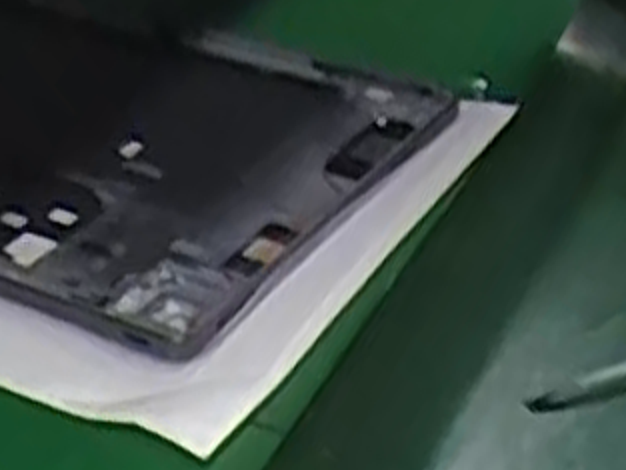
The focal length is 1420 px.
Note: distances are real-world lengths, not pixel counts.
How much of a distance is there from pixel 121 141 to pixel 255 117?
4.8 centimetres

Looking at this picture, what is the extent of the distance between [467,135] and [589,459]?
6.14 inches

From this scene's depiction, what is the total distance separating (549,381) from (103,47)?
10.17 inches

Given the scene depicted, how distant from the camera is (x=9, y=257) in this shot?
44.4 cm

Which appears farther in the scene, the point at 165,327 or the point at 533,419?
the point at 165,327

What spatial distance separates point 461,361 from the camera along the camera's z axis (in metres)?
0.383

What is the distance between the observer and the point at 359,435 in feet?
1.170

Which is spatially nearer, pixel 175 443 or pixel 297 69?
pixel 175 443

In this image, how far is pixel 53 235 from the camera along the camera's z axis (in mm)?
453

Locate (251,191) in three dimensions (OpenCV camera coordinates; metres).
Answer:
(-0.020, -0.014, 0.461)

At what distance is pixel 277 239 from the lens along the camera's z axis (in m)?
0.442

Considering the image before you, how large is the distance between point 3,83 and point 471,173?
0.191 m

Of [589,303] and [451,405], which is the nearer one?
[451,405]

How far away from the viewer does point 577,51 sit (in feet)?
1.668

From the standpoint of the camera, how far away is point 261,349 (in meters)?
0.396

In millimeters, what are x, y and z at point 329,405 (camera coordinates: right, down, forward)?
(4, 44, 368)

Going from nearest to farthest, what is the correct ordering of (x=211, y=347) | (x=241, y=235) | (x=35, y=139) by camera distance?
(x=211, y=347) → (x=241, y=235) → (x=35, y=139)

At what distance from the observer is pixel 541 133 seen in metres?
0.475

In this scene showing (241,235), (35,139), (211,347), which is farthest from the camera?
(35,139)

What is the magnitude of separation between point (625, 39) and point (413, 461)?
0.214 metres

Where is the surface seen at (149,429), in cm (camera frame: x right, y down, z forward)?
(-4.3, 5.1, 37.3)

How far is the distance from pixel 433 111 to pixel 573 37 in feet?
0.200

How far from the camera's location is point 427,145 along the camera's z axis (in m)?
0.477
